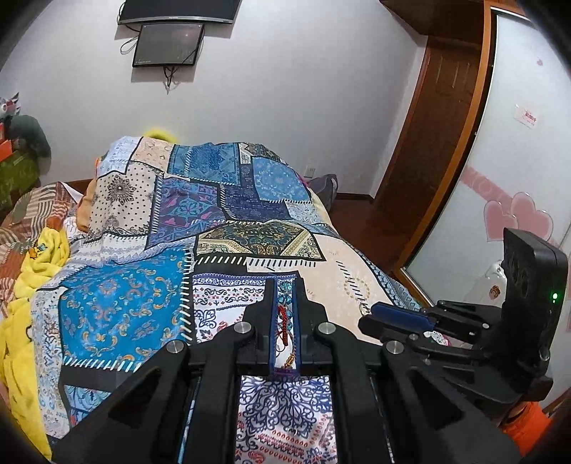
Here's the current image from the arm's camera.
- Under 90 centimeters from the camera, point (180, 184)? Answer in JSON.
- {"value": true}
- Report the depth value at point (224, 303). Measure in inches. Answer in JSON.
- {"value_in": 10.7}
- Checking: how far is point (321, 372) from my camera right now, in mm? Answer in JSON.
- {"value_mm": 66}
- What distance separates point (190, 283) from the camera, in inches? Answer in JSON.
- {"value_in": 10.8}
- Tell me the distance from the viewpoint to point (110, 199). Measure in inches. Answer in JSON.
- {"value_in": 17.5}
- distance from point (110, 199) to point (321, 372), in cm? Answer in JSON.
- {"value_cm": 62.8}
